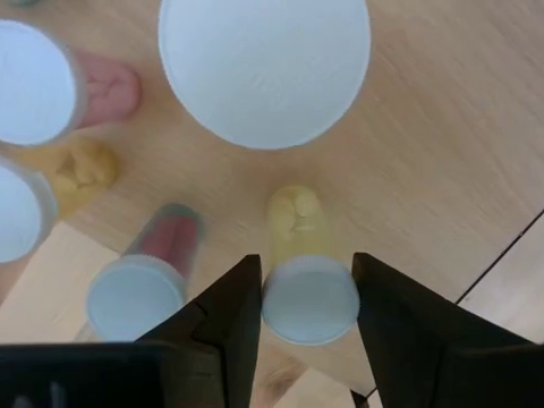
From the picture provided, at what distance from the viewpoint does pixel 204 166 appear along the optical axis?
0.149m

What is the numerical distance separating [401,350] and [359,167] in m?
0.094

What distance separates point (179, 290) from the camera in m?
0.097

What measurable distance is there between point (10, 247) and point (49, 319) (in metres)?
0.150

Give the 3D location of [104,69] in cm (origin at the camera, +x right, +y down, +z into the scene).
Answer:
(-5.7, -4.6, 12.5)

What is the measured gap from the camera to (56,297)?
208mm

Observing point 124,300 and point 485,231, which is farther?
point 485,231

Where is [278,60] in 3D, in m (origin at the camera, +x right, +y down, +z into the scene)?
(0.001, -0.030, 0.078)

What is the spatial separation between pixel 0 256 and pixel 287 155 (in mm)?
101

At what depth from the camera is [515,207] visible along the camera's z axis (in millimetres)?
165

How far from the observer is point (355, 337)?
6.99 inches

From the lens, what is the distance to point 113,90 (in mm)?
126

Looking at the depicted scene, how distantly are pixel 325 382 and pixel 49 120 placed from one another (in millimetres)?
225

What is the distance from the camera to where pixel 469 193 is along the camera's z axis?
0.529ft

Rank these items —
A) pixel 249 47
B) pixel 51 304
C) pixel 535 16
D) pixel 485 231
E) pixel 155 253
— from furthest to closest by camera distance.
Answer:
pixel 51 304 > pixel 485 231 > pixel 535 16 > pixel 155 253 > pixel 249 47

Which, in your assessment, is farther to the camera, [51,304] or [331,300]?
[51,304]

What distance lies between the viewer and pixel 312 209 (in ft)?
0.438

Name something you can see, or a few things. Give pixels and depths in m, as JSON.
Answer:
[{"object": "small yellowish bottle", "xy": [296, 221], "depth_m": 0.123}, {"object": "large white cap", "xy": [263, 62], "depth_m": 0.078}]
